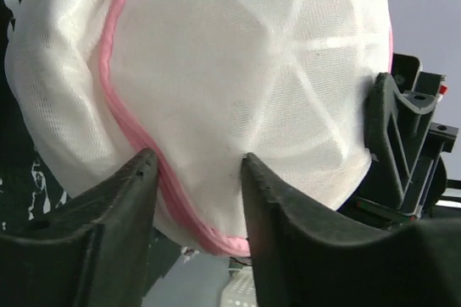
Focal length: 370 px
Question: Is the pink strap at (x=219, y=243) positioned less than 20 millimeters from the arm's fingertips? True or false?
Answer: False

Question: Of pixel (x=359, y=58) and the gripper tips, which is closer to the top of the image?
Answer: Pixel (x=359, y=58)

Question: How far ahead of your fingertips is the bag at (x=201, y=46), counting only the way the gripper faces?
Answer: Approx. 3.5 centimeters

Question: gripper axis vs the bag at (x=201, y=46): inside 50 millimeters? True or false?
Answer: True

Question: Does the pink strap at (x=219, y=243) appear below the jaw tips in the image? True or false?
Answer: True

